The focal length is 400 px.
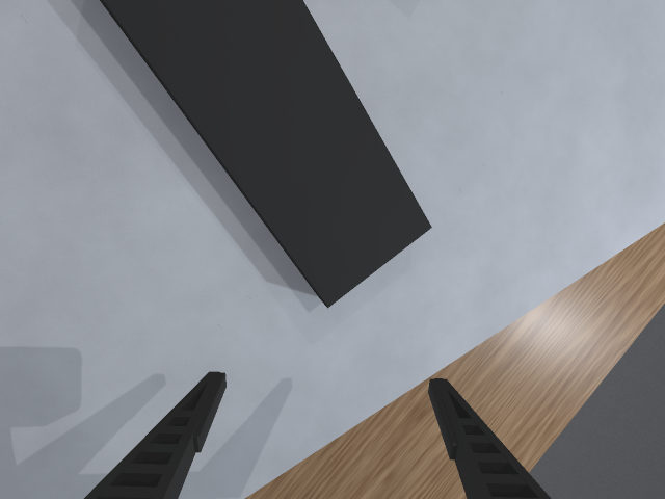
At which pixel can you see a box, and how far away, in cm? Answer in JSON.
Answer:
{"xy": [282, 129], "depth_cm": 21.9}

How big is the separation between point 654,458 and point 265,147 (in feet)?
7.539

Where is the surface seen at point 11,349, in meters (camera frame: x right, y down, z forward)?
(-0.180, 0.056, 0.222)

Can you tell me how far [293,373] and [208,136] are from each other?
0.165 metres

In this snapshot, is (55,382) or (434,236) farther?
(434,236)

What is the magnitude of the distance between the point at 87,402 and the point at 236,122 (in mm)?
190

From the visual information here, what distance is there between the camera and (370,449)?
30.8cm

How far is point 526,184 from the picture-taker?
0.993ft

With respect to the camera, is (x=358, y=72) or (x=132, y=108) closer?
(x=132, y=108)

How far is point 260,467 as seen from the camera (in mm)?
282

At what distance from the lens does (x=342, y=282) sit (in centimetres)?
24.7

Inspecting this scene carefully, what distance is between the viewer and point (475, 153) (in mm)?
285

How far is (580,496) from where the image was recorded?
1627mm

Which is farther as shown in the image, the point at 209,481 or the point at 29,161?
the point at 209,481

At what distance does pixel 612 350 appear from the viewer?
14.44 inches

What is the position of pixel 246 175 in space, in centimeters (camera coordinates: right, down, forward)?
(-4.7, -4.1, 21.8)

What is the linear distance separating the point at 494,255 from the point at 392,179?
0.388 feet

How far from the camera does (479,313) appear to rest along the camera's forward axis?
313 millimetres
